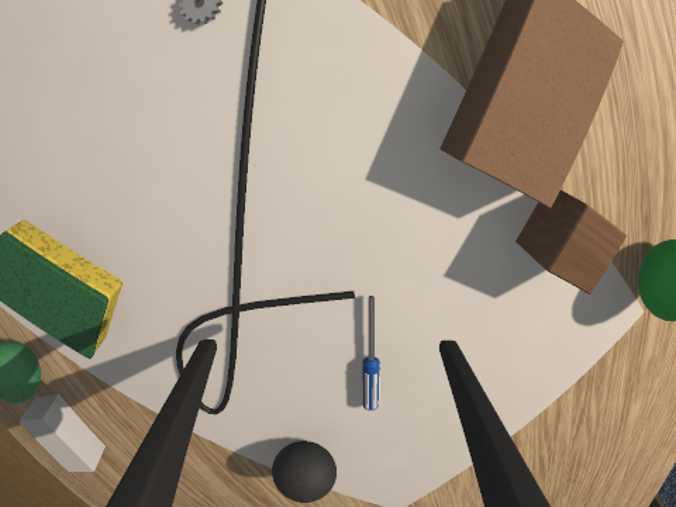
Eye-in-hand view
The box located at x=534, y=95 appears at a camera distance of 7 inches.
Along the camera's viewing axis, the gear located at x=202, y=11 is 7 inches out.
Out of the spot at pixel x=393, y=38 and the ball located at x=304, y=472, closest to the camera is the spot at pixel x=393, y=38.
